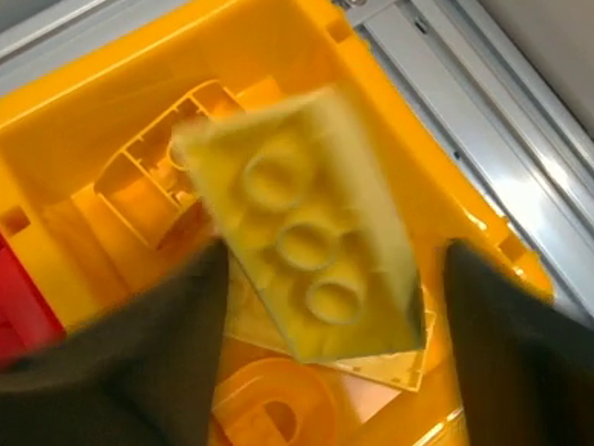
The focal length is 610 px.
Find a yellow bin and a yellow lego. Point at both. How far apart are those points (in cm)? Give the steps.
Yellow bin: pixel (66, 161), depth ≈ 22.1 cm
Yellow lego: pixel (287, 177), depth ≈ 12.7 cm
Difference across the image ≈ 8.9 cm
Depth difference = 22.1 - 12.7 = 9.4 cm
Straight-line distance = √(difference across the image² + depth difference²) = √(8.9² + 9.4²) = 12.9 cm
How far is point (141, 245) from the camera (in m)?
0.243
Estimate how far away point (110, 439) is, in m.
0.058
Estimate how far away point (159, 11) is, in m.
0.301
